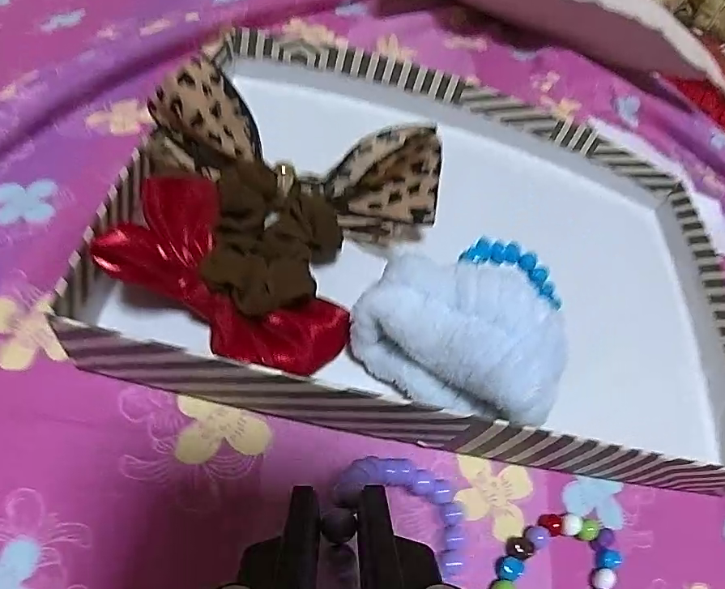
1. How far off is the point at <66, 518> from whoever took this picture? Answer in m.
0.136
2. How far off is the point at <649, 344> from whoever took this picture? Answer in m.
0.252
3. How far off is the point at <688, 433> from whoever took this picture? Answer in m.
0.223
